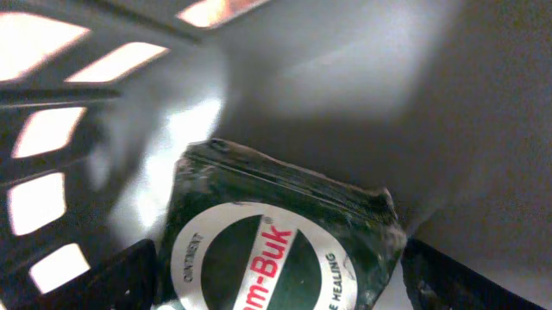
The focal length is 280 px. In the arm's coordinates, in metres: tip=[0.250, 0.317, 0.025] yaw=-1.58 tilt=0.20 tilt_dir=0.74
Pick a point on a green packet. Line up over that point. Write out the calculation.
Green packet: at (285, 239)
Where the gripper would land: (275, 254)
Offset right in the image ≈ 0.004 m
Offset up in the image ≈ 0.013 m
Image right, in the arm's axes = (cos(yaw), sin(yaw)) = (cos(-1.58), sin(-1.58)) = (-0.009, -1.000)
Image up, in the arm's axes = (-sin(yaw), cos(yaw)) = (1.000, -0.009)
Move = offset right × image right + offset up × image up = 0.004 × (-0.009, -1.000) + 0.013 × (1.000, -0.009) = (0.013, -0.004) m
Goal = tip + move = (0.250, 0.317) + (0.013, -0.004) = (0.263, 0.313) m
Distance to move = √(0.013² + (-0.004)²) = 0.014 m
Lined up already (within 0.02 m)? 0.014 < 0.02, so yes
